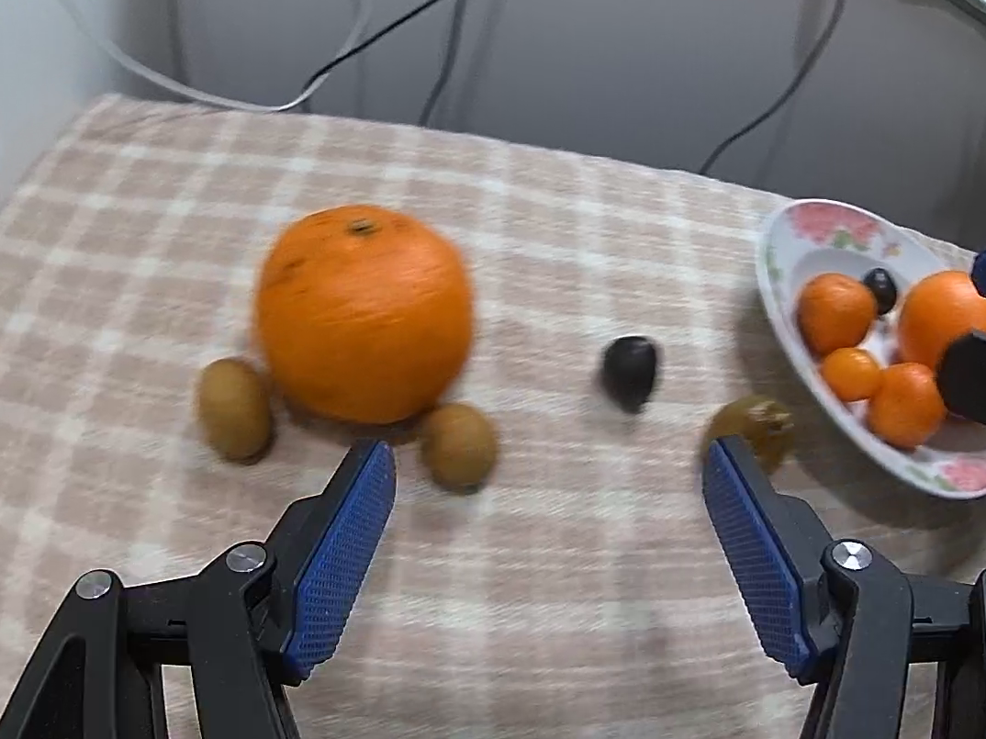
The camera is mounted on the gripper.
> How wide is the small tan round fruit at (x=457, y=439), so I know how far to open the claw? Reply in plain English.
Roughly 2.4 centimeters.
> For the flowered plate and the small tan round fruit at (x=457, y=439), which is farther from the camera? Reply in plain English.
I'd go with the flowered plate.
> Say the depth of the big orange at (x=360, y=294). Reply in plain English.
The big orange at (x=360, y=294) sits about 15.0 centimeters away.
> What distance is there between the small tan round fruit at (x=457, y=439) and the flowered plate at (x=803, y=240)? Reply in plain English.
About 20.6 centimeters apart.
